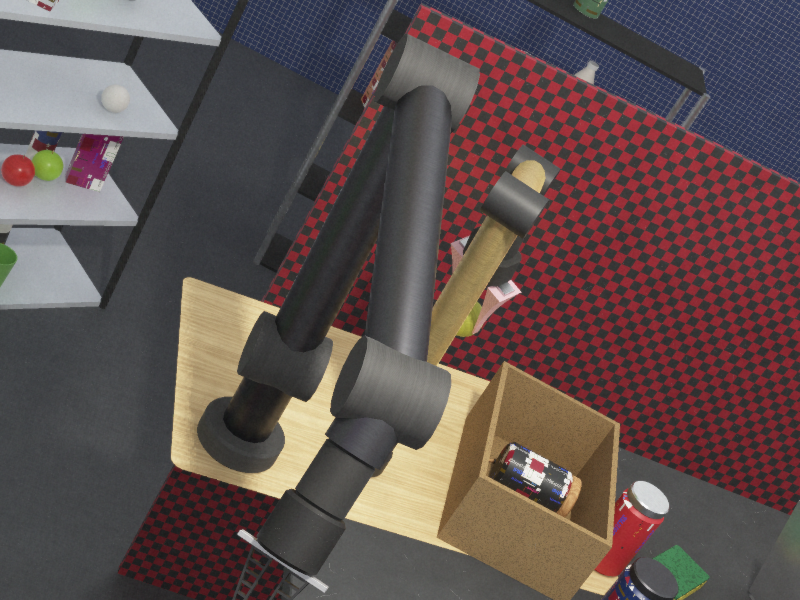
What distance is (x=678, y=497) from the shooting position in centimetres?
222.8

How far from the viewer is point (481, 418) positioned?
6.535ft

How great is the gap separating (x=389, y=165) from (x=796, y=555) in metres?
0.905

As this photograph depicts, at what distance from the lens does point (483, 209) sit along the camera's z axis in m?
1.602

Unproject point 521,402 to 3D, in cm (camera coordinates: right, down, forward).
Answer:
(18.2, 15.4, 207.7)

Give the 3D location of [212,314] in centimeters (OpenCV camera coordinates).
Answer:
(-27.3, 2.1, 201.6)

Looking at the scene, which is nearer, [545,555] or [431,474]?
[545,555]

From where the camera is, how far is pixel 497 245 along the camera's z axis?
162.7 centimetres

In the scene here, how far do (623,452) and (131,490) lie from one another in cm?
124.9

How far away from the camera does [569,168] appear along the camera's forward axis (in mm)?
2336

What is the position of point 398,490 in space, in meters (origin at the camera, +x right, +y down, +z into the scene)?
(-0.002, 0.261, 1.898)

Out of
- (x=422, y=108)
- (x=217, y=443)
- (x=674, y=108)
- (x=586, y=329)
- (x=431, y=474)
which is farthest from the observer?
(x=674, y=108)

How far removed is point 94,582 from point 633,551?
1288mm

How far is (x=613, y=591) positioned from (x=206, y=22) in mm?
1798

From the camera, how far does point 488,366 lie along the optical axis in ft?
8.408

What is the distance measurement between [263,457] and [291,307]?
8.36 inches

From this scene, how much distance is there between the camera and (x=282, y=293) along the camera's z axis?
8.087 ft

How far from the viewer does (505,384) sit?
2067mm

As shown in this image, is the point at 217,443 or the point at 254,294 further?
the point at 254,294

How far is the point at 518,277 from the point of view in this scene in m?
2.455

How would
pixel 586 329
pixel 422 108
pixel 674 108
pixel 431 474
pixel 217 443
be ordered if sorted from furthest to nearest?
pixel 674 108 > pixel 586 329 > pixel 431 474 > pixel 217 443 > pixel 422 108

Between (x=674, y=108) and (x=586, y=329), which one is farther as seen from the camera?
(x=674, y=108)

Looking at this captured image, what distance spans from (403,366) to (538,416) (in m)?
0.767
